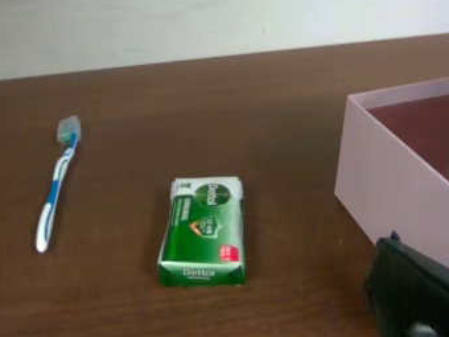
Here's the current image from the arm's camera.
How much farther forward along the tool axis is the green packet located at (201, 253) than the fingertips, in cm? 14.1 cm
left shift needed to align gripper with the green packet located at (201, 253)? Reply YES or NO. NO
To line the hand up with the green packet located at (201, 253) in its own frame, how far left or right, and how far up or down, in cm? right: 2.3 cm; down: 13.3 cm
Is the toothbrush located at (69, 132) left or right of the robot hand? left
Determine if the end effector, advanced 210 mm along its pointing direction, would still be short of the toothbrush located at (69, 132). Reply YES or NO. YES
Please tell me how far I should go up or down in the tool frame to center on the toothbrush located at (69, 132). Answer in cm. down: 15.0 cm
